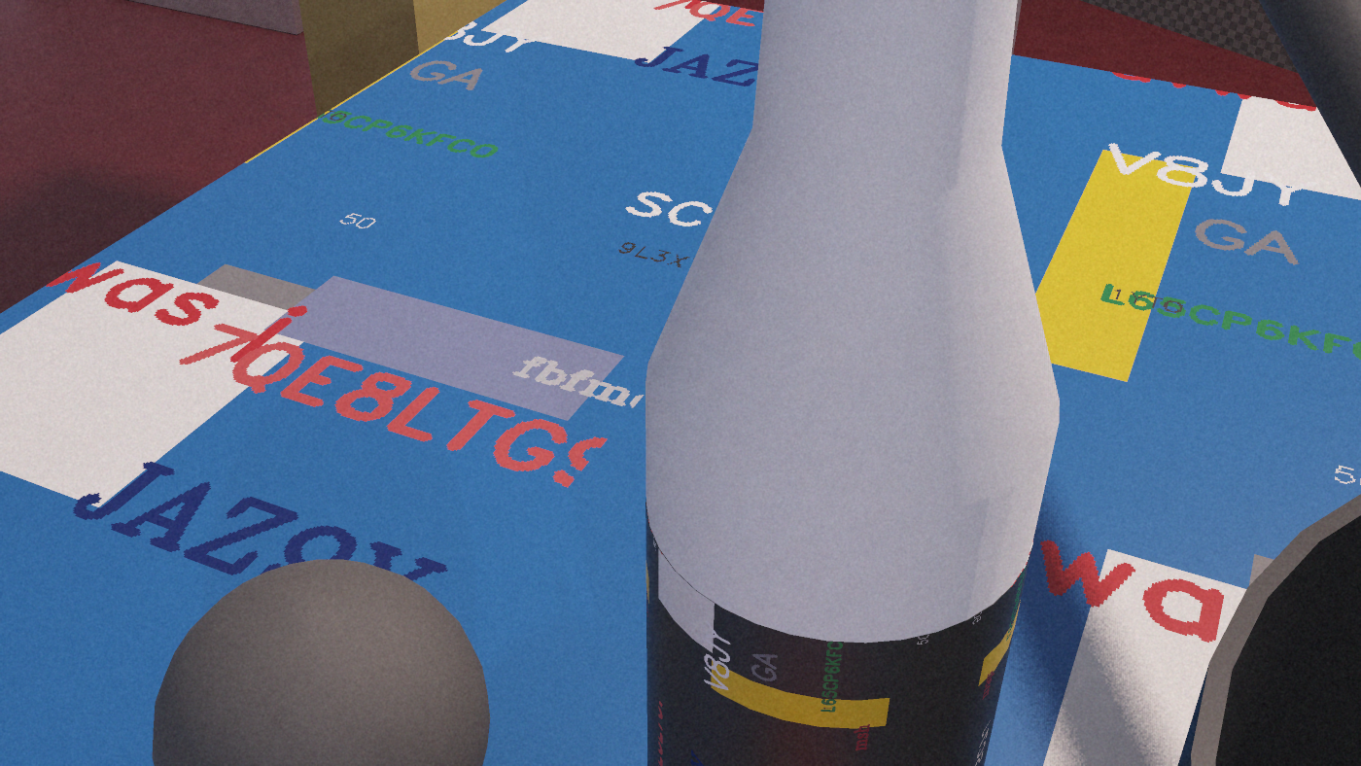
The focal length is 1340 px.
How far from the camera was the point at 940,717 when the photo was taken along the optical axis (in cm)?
20.1

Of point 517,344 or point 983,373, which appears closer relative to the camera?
point 983,373

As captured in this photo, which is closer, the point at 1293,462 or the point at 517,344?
the point at 1293,462

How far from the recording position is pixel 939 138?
158 mm

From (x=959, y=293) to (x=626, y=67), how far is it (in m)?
0.495

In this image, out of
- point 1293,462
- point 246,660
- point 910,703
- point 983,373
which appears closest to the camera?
point 983,373

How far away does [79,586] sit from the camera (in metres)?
0.355

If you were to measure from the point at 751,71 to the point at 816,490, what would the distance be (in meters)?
0.490

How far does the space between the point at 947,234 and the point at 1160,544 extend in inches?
9.42

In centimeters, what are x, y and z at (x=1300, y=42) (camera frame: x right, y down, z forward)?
(14.9, -8.2, 32.4)

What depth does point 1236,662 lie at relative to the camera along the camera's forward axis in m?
0.184

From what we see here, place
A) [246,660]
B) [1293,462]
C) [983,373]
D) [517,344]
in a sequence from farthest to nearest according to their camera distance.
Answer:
[517,344]
[1293,462]
[246,660]
[983,373]

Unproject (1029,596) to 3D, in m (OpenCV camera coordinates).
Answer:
(0.092, 0.056, 0.355)

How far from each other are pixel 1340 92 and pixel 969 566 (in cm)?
18.8

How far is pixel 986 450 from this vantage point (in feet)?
0.572

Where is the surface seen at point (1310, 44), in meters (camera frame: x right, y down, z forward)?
(0.150, -0.081, 0.320)

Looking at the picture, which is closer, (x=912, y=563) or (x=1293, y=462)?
(x=912, y=563)

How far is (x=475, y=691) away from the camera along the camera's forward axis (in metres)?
0.271

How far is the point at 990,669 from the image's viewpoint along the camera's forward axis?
0.669 ft

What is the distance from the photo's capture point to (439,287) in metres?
0.477

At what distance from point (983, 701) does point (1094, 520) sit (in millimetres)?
186

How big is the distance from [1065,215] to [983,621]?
36.2cm

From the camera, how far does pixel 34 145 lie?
8.308ft
